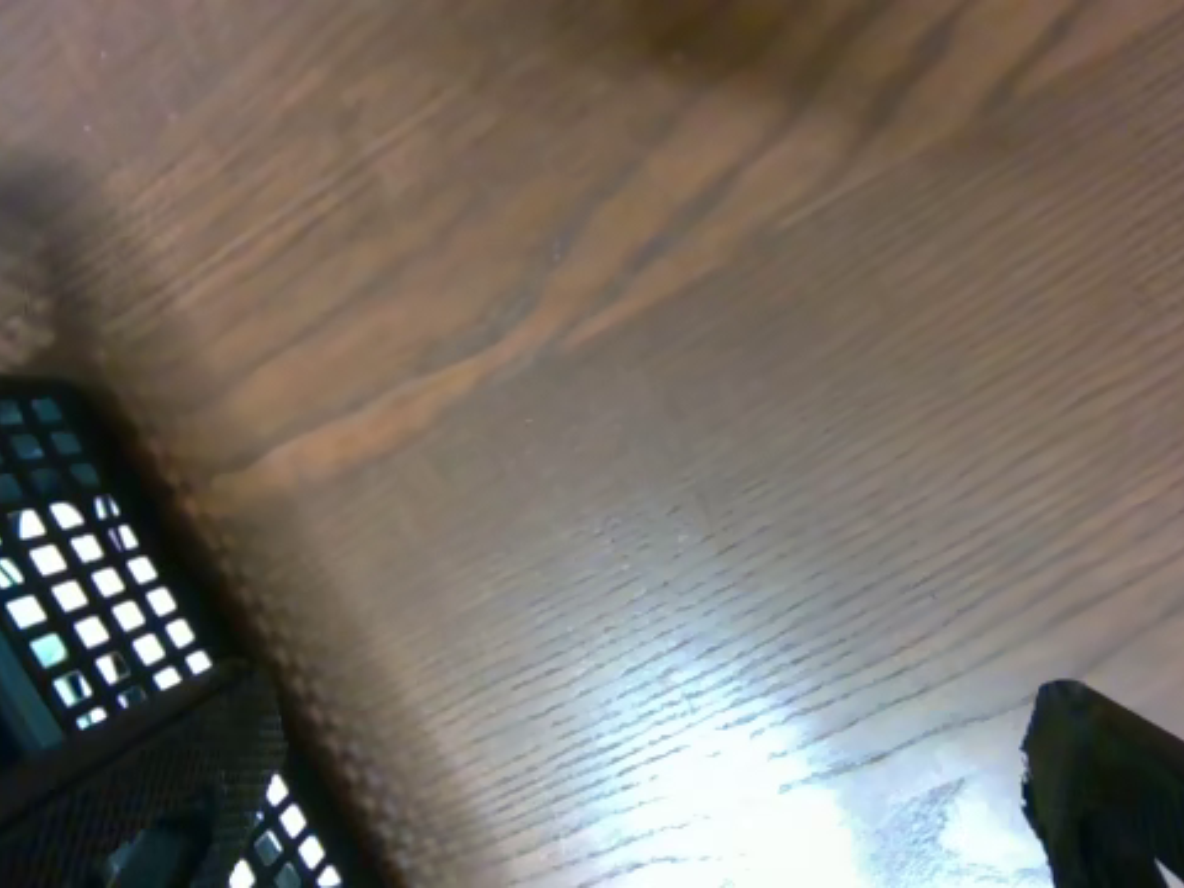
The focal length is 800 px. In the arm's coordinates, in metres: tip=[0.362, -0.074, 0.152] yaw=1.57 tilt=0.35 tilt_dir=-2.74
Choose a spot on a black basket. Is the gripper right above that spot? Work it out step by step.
Black basket: at (43, 617)
Where the gripper would land: (721, 499)
Error right in the image ~ -0.181 m
Error up in the image ~ -0.027 m
Image right, in the arm's axes = (cos(yaw), sin(yaw)) = (cos(1.57), sin(1.57)) = (0.001, 1.000)
Image up, in the arm's axes = (-sin(yaw), cos(yaw)) = (-1.000, 0.001)
Move = error right * image right + error up * image up = -0.181 * (0.001, 1.000) + (-0.027) * (-1.000, 0.001) = (0.027, -0.181) m
New position = tip + move = (0.362, -0.074) + (0.027, -0.181) = (0.389, -0.255) m
Length of the move = sqrt(0.027**2 + (-0.181)**2) = 0.183 m
Lined up (within 0.02 m)? 0.183 >= 0.02, so no
